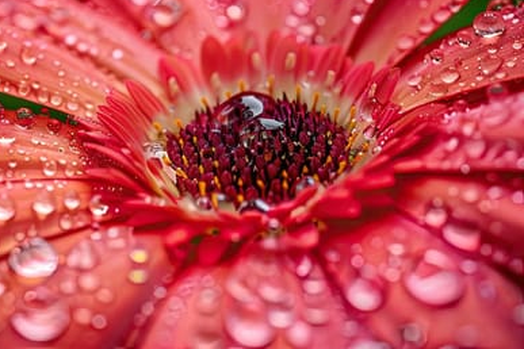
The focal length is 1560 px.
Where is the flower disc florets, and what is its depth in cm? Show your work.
Location: (257, 152)
Endpoints: (169, 163), (354, 141)
Size in the image = sqrt((354 - 169)^2 + (163 - 141)^2) = 186 px
Real size ≈ 2.0 cm
Distance from the camera = focal length * real size / size in the image = 1560 * 2.0 / 186 = 16.8 cm
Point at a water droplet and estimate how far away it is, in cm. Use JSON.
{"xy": [435, 280], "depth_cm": 12.6}
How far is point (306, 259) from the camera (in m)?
0.135
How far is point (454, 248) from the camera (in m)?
0.131
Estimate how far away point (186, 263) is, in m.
0.139
